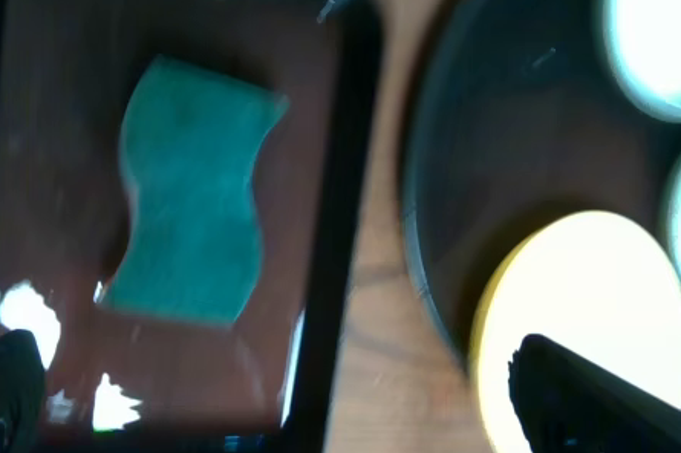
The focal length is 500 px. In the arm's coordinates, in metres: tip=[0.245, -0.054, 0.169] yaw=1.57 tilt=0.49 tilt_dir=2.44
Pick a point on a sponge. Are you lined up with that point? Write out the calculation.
Sponge: pixel (192, 190)
Where the gripper would land: (173, 227)
Error right in the image ~ 0.009 m
Error up in the image ~ 0.018 m
Image right, in the arm's axes = (cos(yaw), sin(yaw)) = (cos(1.57), sin(1.57)) = (0.001, 1.000)
Image up, in the arm's axes = (-sin(yaw), cos(yaw)) = (-1.000, 0.001)
Move = error right * image right + error up * image up = 0.009 * (0.001, 1.000) + 0.018 * (-1.000, 0.001) = (-0.018, 0.009) m
New position = tip + move = (0.245, -0.054) + (-0.018, 0.009) = (0.227, -0.045) m
Distance to move = sqrt((-0.018)**2 + 0.009**2) = 0.02012 m
Lined up (within 0.02 m)? 0.02012 >= 0.02, so no
